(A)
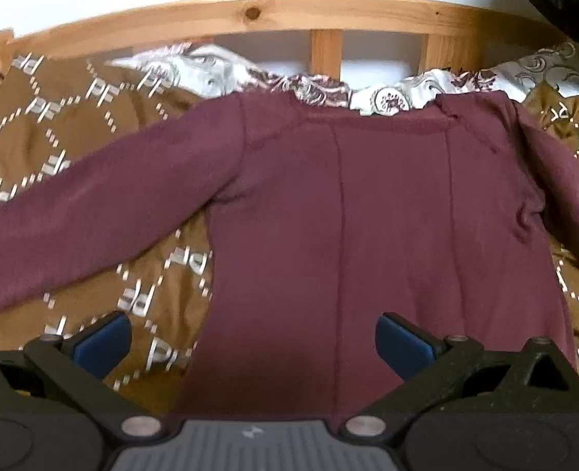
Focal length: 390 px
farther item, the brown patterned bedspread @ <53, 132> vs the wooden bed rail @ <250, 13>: the wooden bed rail
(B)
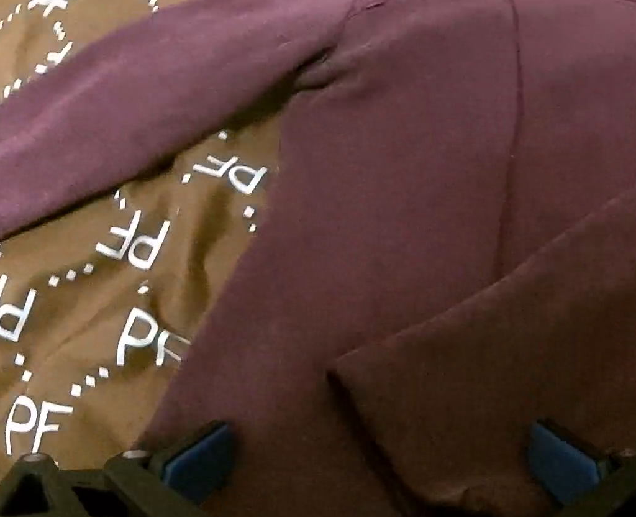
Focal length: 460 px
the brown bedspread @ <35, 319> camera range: 19.0 cm
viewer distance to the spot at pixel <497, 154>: 21.4 cm
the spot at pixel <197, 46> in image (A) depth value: 49.9 cm
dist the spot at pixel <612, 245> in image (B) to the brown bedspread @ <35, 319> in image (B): 25.6 cm
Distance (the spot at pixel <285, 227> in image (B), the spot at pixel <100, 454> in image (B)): 12.8 cm
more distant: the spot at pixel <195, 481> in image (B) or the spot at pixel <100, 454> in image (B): the spot at pixel <100, 454> in image (B)
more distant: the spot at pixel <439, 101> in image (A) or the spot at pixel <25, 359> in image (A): the spot at pixel <439, 101> in image (A)
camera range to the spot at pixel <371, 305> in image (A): 31.4 cm
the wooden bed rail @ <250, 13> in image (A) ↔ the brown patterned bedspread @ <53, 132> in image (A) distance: 32.7 cm
